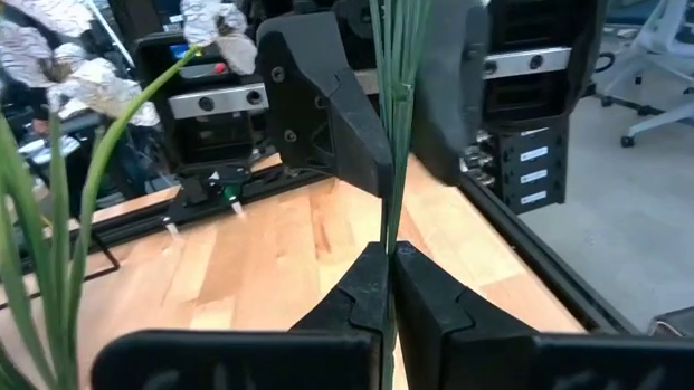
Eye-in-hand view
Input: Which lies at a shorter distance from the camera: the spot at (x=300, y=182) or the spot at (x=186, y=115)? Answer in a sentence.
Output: Between the spot at (x=300, y=182) and the spot at (x=186, y=115), the one closer to the camera is the spot at (x=186, y=115).
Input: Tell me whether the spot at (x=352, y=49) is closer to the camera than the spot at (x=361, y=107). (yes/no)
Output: No
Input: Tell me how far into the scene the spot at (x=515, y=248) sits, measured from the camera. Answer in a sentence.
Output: The picture puts the spot at (x=515, y=248) at a depth of 34.8 centimetres.
